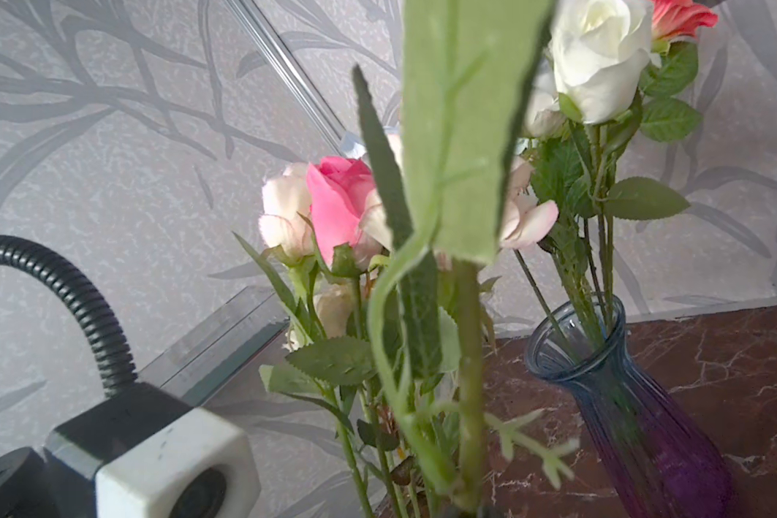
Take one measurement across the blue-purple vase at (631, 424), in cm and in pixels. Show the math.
True span ≈ 8.3 cm
Endpoints: (594, 449), (671, 398)
Apparent span = √((671 − 594)² + (449 − 398)²) = 92 px
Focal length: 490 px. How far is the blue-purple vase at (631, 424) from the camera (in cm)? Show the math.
Depth = focal length × true span ÷ apparent span = 490 × 8.3 ÷ 92 = 44.2 cm
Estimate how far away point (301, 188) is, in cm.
31.1
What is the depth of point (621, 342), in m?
0.420
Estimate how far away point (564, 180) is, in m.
0.398
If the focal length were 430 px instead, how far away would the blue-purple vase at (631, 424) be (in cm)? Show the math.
Depth = focal length × true span ÷ apparent span = 430 × 8.3 ÷ 92 = 38.8 cm
